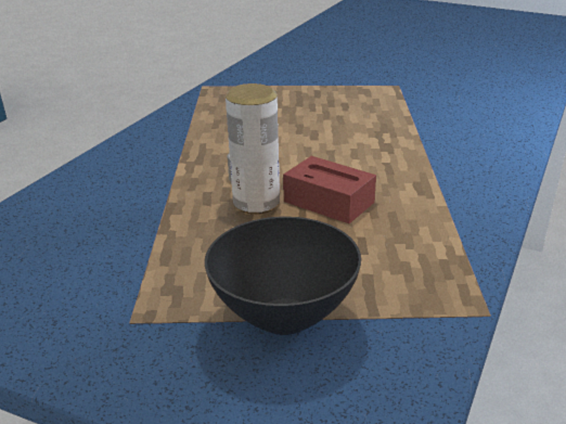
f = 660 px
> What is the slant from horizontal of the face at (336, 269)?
58 degrees
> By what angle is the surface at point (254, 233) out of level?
72 degrees
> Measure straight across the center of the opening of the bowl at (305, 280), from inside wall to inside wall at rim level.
5 inches
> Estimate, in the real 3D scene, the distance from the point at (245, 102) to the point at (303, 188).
5 inches
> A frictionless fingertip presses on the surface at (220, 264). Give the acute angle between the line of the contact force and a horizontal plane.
24 degrees
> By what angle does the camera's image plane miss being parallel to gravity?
31 degrees
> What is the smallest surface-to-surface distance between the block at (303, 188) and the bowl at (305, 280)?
4 inches
